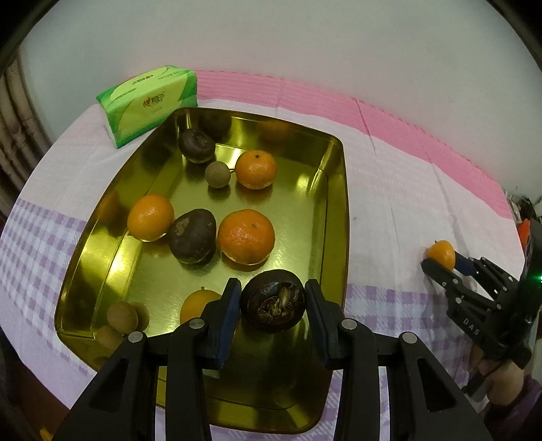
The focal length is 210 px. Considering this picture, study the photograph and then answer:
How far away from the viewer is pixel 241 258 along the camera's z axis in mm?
142

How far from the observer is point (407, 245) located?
196 millimetres

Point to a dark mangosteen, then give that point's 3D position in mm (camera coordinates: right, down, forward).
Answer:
[273, 302], at (1, 37, 103)

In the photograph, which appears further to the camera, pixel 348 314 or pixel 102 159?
pixel 102 159

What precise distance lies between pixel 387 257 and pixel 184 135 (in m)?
0.235

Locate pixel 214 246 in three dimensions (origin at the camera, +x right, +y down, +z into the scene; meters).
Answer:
(-0.045, 0.013, 0.161)

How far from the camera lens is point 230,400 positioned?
0.353ft

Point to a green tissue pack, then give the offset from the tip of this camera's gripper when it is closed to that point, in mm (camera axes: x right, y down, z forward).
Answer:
(149, 103), offset (-154, -193, 64)

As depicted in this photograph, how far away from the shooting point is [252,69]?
0.340 metres

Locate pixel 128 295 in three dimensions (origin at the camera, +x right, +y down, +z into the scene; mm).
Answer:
(-114, 52, 131)

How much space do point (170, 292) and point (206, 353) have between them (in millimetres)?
93

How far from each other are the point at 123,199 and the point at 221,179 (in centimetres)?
9.0

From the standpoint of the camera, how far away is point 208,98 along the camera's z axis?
0.910ft

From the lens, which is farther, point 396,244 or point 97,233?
point 396,244

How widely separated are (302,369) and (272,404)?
0.036 metres

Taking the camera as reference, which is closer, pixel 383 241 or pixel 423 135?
pixel 383 241

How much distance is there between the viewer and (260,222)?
0.472ft

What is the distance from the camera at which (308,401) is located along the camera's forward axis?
0.096m

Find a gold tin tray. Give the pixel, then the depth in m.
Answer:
[334, 217], 0.168 m

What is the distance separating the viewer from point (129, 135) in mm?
204
